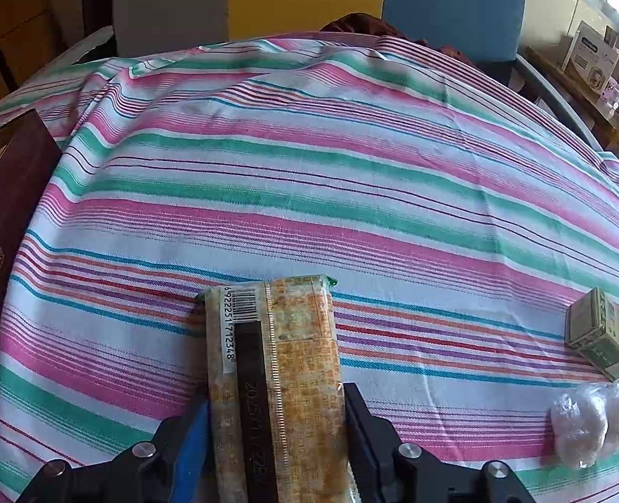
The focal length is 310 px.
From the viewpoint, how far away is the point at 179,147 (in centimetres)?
19.5

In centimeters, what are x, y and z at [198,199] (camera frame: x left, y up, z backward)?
(6.2, 3.1, -16.9)

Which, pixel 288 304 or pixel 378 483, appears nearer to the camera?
pixel 378 483

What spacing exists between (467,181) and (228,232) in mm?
170

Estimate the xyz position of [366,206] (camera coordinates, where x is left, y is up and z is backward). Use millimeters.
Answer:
(-33, 26, -177)

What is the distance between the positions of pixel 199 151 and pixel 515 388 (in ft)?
0.77

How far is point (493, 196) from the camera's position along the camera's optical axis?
0.20 meters

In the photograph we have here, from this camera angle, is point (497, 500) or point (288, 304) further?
point (288, 304)

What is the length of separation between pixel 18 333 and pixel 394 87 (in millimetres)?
342

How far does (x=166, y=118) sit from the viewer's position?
0.21m

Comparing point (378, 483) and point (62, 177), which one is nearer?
point (378, 483)

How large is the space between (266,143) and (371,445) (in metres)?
0.19

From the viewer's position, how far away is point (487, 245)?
0.17 meters

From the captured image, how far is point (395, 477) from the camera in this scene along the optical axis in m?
0.06

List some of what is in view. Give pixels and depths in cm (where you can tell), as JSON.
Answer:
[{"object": "long cracker packet", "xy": [277, 399], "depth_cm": 9.8}, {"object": "striped tablecloth", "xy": [333, 180], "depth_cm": 18.7}, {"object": "small olive carton", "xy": [605, 333]}]

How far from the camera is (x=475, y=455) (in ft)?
0.34

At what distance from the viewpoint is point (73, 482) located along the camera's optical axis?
0.150 feet

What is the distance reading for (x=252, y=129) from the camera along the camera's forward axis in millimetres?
209
